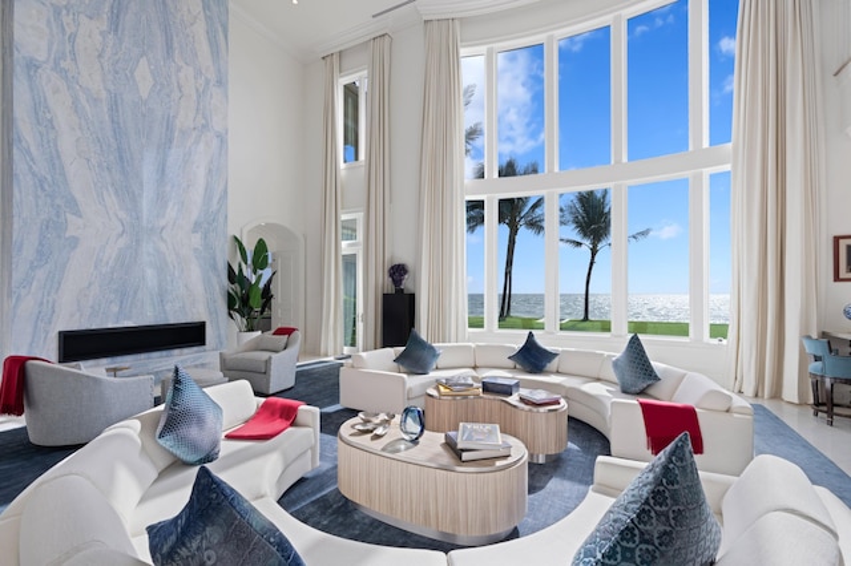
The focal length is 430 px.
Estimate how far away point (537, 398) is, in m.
3.40
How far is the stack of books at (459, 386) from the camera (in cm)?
381.1
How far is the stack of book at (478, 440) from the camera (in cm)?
233.4
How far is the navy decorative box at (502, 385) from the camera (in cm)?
369.1
